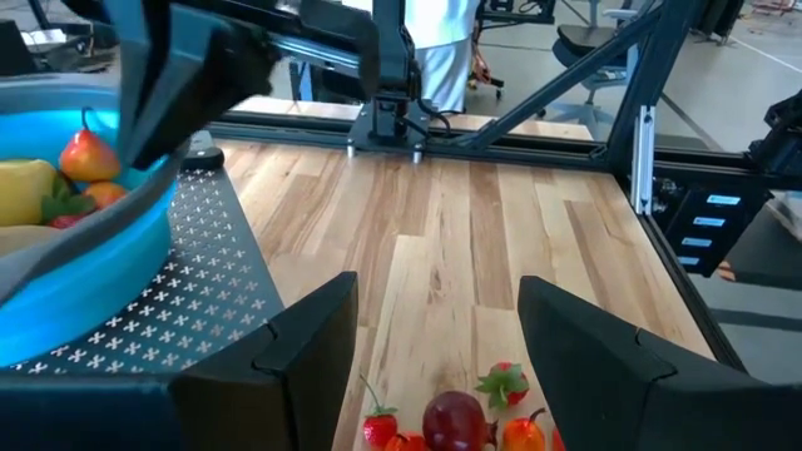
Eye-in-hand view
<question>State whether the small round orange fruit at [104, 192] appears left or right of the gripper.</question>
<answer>left</answer>
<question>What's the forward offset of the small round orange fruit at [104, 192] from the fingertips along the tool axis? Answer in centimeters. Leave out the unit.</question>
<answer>15.7</answer>
